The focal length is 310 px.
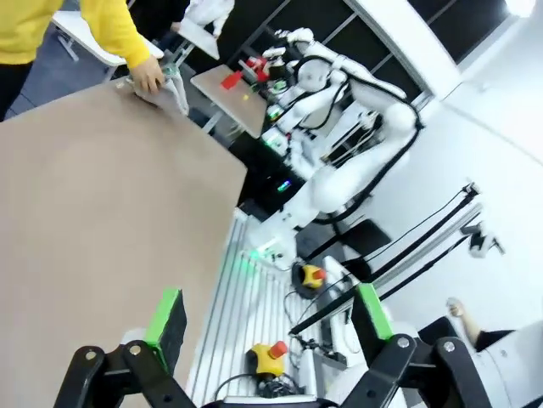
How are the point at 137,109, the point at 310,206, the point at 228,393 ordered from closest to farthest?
the point at 228,393 < the point at 137,109 < the point at 310,206

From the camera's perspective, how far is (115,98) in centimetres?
82.9

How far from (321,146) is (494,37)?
10.271 ft

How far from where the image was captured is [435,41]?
3282 mm

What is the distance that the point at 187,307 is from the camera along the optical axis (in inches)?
21.70

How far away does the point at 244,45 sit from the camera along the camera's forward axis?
149.60 inches

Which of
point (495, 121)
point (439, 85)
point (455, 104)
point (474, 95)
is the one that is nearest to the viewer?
point (495, 121)

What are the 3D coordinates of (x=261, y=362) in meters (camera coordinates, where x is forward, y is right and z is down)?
(0.696, -0.021, 0.376)

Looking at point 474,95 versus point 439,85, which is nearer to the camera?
point 474,95

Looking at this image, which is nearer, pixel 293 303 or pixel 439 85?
pixel 293 303

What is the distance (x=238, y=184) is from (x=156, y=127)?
1.115 feet

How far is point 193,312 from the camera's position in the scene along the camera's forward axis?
1.823 feet

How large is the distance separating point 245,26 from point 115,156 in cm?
376.8

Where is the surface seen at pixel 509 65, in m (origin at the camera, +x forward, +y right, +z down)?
(2.656, 2.936, -1.767)

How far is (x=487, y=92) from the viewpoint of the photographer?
2.865 m

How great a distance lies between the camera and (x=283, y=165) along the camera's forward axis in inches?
85.71

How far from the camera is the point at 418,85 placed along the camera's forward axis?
152.43 inches

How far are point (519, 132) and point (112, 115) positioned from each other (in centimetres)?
323.6

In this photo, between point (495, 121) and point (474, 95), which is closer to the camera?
point (495, 121)

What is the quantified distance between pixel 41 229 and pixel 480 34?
4.968 meters

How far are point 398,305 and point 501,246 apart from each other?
1584mm

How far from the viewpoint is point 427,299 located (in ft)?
7.393

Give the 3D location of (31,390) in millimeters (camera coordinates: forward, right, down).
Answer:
(249, -296, 225)
